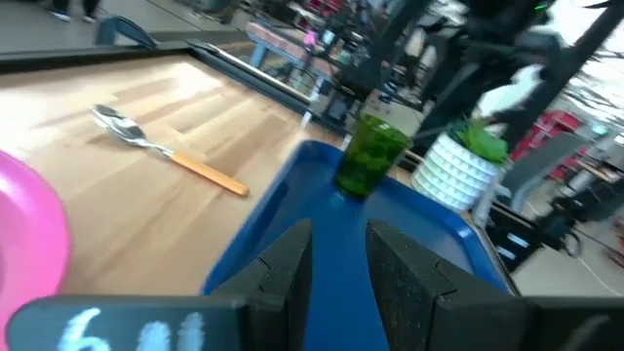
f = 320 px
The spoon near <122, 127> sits 33.7 cm from the gripper's fingertips.
